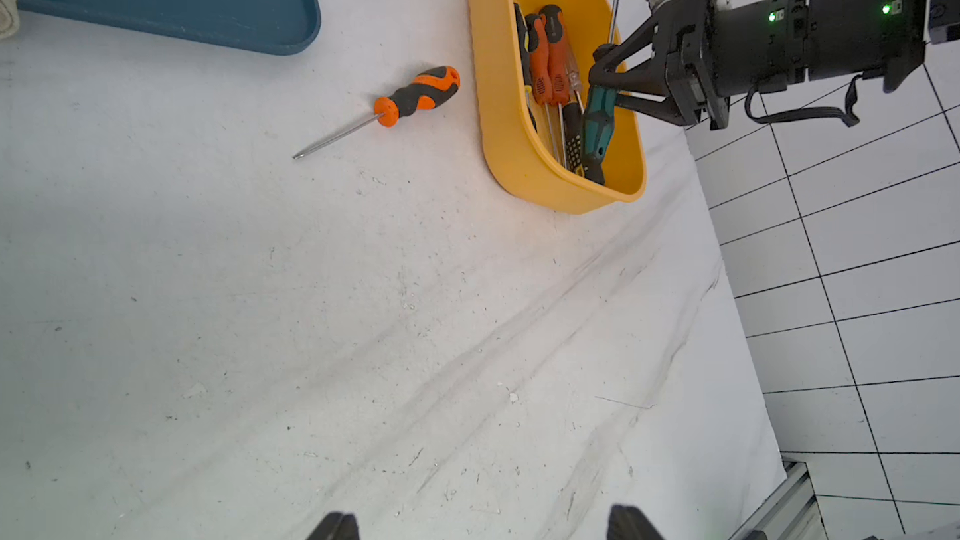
> The teal-handled screwdriver located at <596, 125> sits on which side of the fingers, left or right? Answer in a sentence.
With the gripper as reference, the teal-handled screwdriver located at <596, 125> sits to the right.
> Along the approach direction, how far must the gripper still advance to reach the teal-handled screwdriver located at <596, 125>? [millimeters] Answer in a sentence.
The fingertips would draw level with the teal-handled screwdriver located at <596, 125> after a forward move of 332 mm.
> For the tool to point directly at the teal-handled screwdriver located at <596, 125>, does it move up or down in the camera picture? Answer in a sentence.
Seen from the hand camera, aiming at the teal-handled screwdriver located at <596, 125> calls for a shift up.
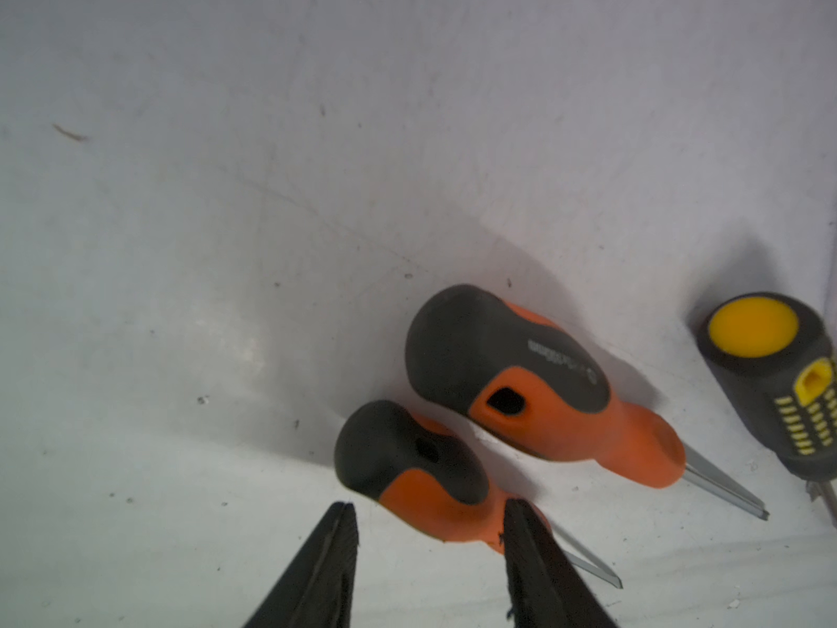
> The larger orange screwdriver located at <526, 389> sits on which side of the fingers, left or right? Answer in a sentence.
With the gripper as reference, the larger orange screwdriver located at <526, 389> sits to the right.
> For the tool to point directly at the larger orange screwdriver located at <526, 389>, does it move up or down in the camera picture? Answer in a sentence.
Seen from the hand camera, aiming at the larger orange screwdriver located at <526, 389> calls for a shift up.
